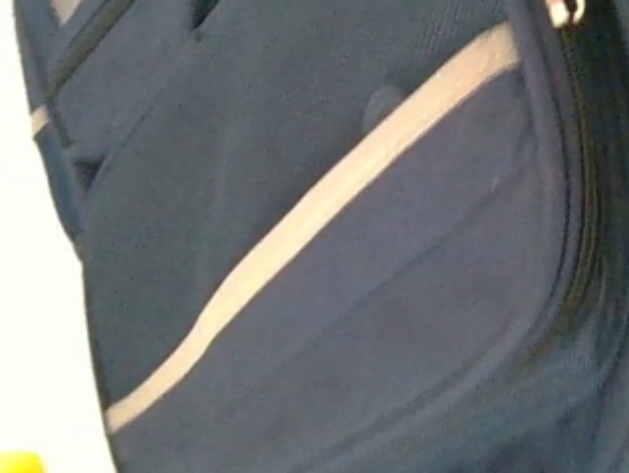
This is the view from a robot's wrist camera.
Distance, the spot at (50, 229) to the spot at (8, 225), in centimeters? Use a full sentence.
The vector from the spot at (50, 229) to the spot at (8, 225) has a length of 5.3 centimeters.
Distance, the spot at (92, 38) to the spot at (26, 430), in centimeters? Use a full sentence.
The vector from the spot at (92, 38) to the spot at (26, 430) has a length of 29.6 centimeters.
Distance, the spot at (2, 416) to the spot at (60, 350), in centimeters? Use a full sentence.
The vector from the spot at (2, 416) to the spot at (60, 350) has a length of 9.4 centimeters.
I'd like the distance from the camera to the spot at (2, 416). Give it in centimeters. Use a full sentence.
The depth of the spot at (2, 416) is 54.7 centimeters.
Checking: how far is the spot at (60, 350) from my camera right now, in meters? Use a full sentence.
Looking through the camera, the spot at (60, 350) is about 0.489 meters away.
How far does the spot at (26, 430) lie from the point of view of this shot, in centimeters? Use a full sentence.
Relative to the camera, the spot at (26, 430) sits at a depth of 52.4 centimeters.
